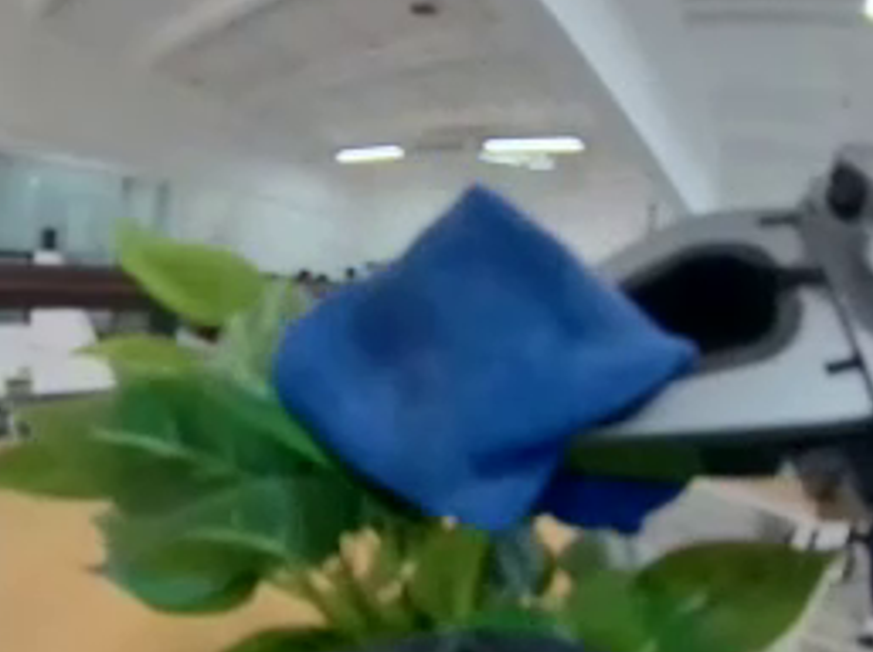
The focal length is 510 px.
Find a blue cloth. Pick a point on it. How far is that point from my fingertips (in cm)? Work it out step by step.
Where the fingertips would meet: pixel (490, 620), depth ≈ 11.0 cm
Blue cloth: pixel (453, 378), depth ≈ 12.8 cm
Ahead = object depth - fingertip depth = 12.8 - 11.0 = 1.8 cm
Right of the fingertips ≈ -0.8 cm
Down from the fingertips ≈ -5.5 cm
Total distance = √(ahead² + right² + down²) = √(1.8² + (-0.8)² + (-5.5)²) = 5.8 cm
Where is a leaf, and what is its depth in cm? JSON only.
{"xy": [212, 293], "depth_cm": 15.0}
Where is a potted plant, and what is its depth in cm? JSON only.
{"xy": [219, 497], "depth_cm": 13.7}
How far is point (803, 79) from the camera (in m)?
3.584
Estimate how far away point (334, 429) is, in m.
0.127
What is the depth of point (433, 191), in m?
6.325
